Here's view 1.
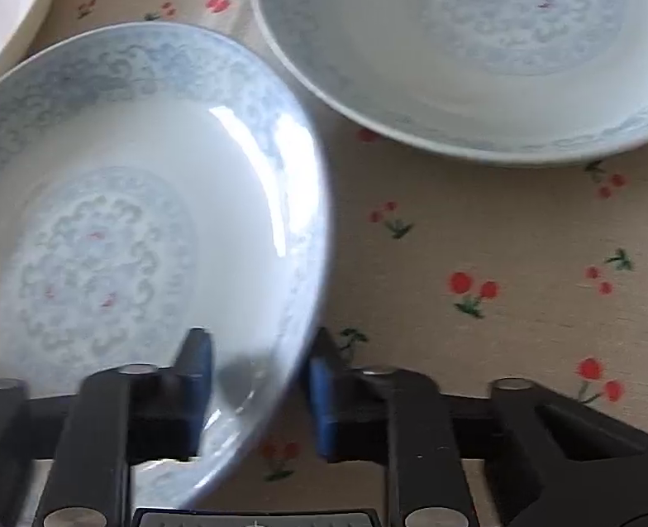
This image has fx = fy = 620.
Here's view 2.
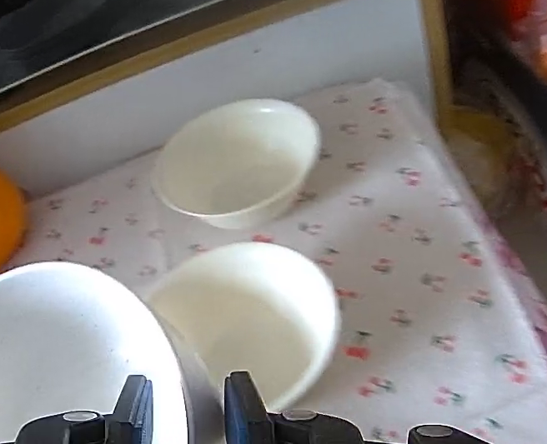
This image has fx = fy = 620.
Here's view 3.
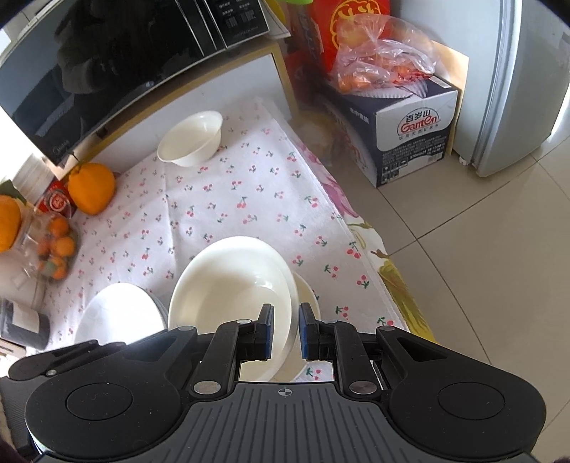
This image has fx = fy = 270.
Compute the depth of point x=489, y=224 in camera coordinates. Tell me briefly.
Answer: In camera coordinates, point x=489, y=224 has a depth of 52.7 centimetres.
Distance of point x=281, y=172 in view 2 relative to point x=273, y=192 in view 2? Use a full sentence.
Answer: The distance separating point x=273, y=192 in view 2 and point x=281, y=172 in view 2 is roughly 1.5 centimetres.
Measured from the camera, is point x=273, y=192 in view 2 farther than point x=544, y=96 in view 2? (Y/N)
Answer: N
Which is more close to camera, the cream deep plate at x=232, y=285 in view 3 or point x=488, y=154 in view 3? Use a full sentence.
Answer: Measured from the camera, the closer of the cream deep plate at x=232, y=285 in view 3 and point x=488, y=154 in view 3 is the cream deep plate at x=232, y=285 in view 3.
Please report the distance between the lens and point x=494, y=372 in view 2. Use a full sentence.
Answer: The range from the camera to point x=494, y=372 in view 2 is 30.7 centimetres.
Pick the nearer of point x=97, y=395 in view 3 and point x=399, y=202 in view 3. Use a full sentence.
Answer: In the depth comparison of point x=97, y=395 in view 3 and point x=399, y=202 in view 3, the closer one is point x=97, y=395 in view 3.
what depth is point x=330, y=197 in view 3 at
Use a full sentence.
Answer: The distance from the camera to point x=330, y=197 in view 3 is 29.1 centimetres.
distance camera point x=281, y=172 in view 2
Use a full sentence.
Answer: The distance between the lens and point x=281, y=172 in view 2 is 44.3 centimetres.
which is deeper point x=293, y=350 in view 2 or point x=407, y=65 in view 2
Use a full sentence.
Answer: When point x=293, y=350 in view 2 and point x=407, y=65 in view 2 are compared by camera distance, the farther is point x=407, y=65 in view 2.
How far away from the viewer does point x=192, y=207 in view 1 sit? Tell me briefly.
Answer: Point x=192, y=207 in view 1 sits 17.3 centimetres from the camera.
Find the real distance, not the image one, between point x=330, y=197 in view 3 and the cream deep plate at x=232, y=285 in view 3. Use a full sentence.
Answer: The segment joining point x=330, y=197 in view 3 and the cream deep plate at x=232, y=285 in view 3 has a length of 16.3 centimetres.
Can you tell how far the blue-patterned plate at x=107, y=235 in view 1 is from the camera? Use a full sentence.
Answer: The distance between the lens and the blue-patterned plate at x=107, y=235 in view 1 is 17.8 centimetres.
